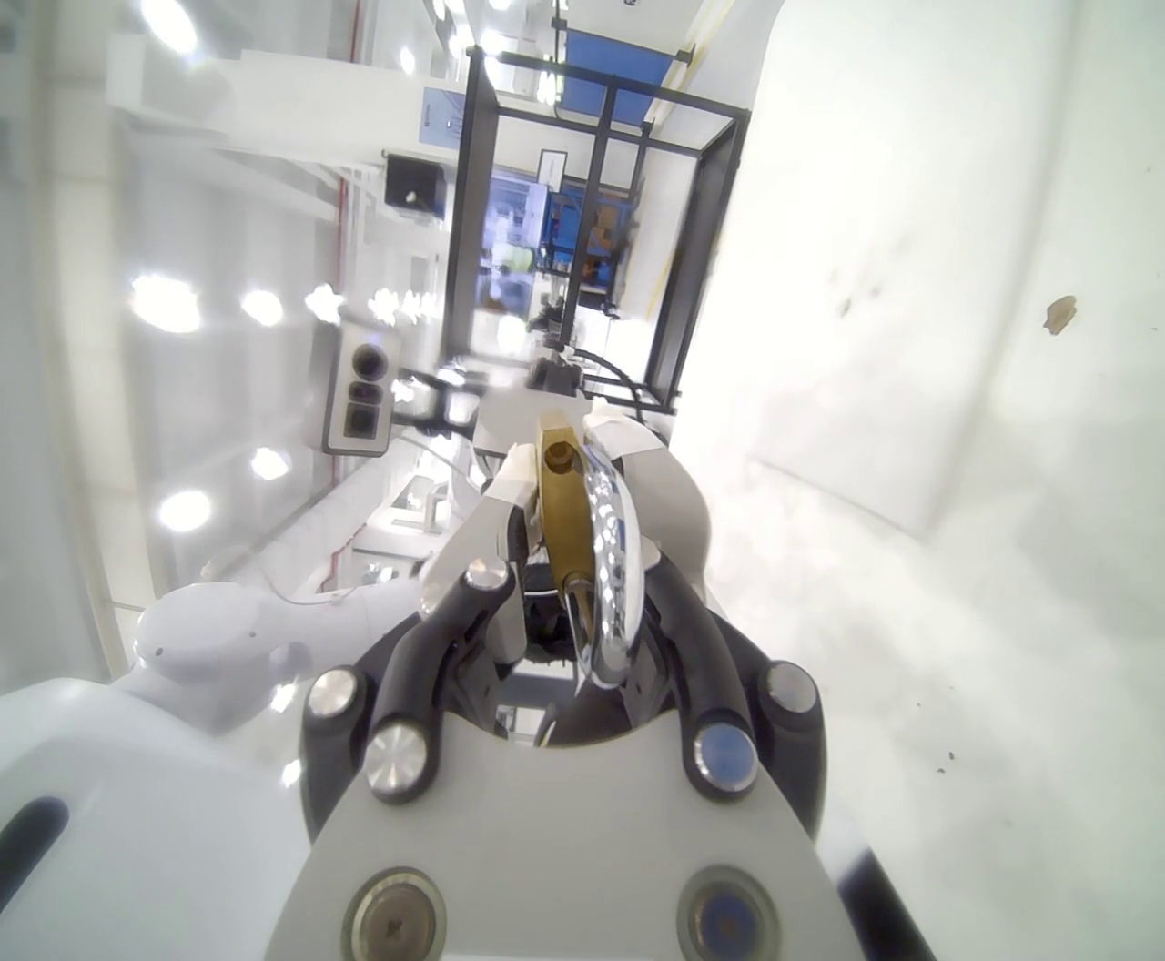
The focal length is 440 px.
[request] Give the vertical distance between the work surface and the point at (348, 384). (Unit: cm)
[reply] It's 27.9 cm up.
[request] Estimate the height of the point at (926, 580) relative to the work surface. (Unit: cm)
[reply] It's 0.0 cm up.
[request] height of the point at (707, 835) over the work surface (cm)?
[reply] Its height is 15.6 cm.
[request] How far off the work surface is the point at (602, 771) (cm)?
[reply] It's 16.9 cm up.
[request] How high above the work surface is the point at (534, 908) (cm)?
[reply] Its height is 17.7 cm.
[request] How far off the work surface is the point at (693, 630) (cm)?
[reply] Its height is 15.1 cm.
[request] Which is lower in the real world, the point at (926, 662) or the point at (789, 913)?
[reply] The point at (926, 662) is lower.
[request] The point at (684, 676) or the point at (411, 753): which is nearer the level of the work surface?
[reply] The point at (684, 676) is lower.
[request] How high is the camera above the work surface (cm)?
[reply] It's 18.4 cm up.
